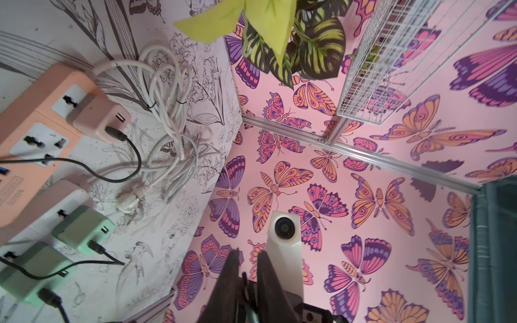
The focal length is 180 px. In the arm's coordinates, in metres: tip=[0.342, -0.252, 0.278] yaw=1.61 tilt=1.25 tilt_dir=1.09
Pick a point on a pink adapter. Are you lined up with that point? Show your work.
Pink adapter: pixel (97, 120)
Where the gripper would land if lowered straight down: left of the image
Gap right in the image ≈ 0.062 m
Gap up in the image ≈ -0.026 m
Image right, in the arm's axes = (cos(yaw), sin(yaw)) = (cos(1.61), sin(1.61)) = (-0.039, 0.999)
Image up, in the arm's axes = (-sin(yaw), cos(yaw)) = (-0.999, -0.039)
Move = gap right · image right + gap up · image up = 0.062 · (-0.039, 0.999) + (-0.026) · (-0.999, -0.039) = (0.024, 0.063) m
New position = tip + move = (0.342, -0.252) + (0.024, 0.063) = (0.366, -0.189) m
Length of the move = √(0.024² + 0.063²) = 0.067 m
Lined up (within 0.02 m)? 0.067 ≥ 0.02, so no
